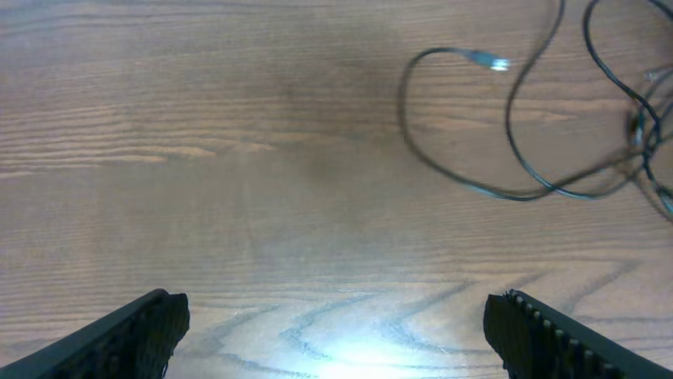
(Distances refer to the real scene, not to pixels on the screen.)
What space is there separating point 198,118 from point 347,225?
0.743 feet

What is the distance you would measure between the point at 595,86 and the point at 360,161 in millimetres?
319

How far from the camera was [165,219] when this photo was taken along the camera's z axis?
39.6 centimetres

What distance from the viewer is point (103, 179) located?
0.41m

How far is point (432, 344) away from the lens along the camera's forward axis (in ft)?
1.22

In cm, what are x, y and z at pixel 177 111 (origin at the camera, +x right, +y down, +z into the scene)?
(-20.2, -9.8, 42.3)

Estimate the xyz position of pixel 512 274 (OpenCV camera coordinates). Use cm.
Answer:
(19.7, 9.5, 38.5)

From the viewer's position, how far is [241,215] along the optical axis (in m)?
0.40

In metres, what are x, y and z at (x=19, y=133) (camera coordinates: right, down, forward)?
(-0.394, -0.070, 0.417)

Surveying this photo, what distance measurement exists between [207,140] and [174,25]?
0.556ft

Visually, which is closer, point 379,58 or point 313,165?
point 313,165

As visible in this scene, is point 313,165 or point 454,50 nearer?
point 313,165

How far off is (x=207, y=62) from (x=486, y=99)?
0.36 metres

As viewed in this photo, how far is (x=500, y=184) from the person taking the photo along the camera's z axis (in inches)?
15.98

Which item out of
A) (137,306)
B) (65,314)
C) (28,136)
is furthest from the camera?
(28,136)

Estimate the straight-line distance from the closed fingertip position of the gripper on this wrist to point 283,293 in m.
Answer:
0.30

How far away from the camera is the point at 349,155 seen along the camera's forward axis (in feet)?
1.35

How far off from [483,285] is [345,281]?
0.509 ft

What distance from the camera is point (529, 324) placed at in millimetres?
85

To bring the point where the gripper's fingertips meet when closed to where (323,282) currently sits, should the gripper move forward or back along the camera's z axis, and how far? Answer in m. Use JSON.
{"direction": "forward", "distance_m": 0.288}

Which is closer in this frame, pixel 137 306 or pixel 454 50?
pixel 137 306

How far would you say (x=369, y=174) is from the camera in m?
0.41

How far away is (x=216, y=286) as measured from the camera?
38.2 centimetres

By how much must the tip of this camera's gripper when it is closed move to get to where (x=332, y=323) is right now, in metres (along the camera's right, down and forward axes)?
(-0.006, 0.113, 0.279)

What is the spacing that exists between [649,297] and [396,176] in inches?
12.33

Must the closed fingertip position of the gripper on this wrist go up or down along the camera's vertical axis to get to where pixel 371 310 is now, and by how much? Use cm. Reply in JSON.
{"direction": "down", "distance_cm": 9.9}

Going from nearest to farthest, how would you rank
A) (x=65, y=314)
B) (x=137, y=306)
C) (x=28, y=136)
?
1. (x=137, y=306)
2. (x=65, y=314)
3. (x=28, y=136)
